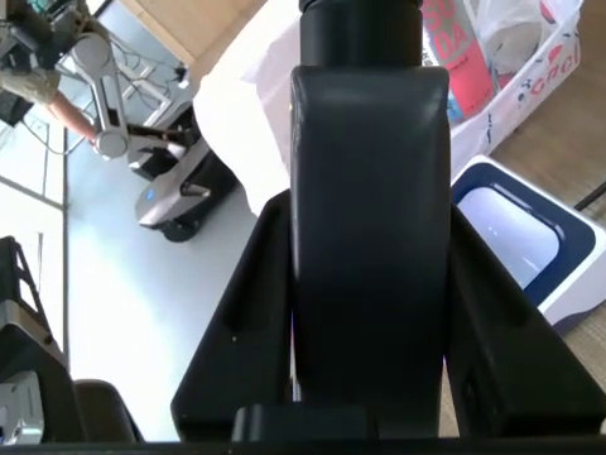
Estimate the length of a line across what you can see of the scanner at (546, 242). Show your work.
Real size: about 11.2 cm
Edge pixels: (469, 161), (603, 302)
Size in the image = sqrt((603 - 469)^2 + (302 - 161)^2) = 195 px
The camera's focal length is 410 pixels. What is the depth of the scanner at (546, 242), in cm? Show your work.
Depth = focal length * real size / size in the image = 410 * 11.2 / 195 = 23.5 cm
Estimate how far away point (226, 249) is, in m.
1.491
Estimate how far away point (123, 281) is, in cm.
181.7
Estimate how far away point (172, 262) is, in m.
1.659
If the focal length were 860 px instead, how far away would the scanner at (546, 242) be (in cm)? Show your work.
Depth = focal length * real size / size in the image = 860 * 11.2 / 195 = 49.4 cm
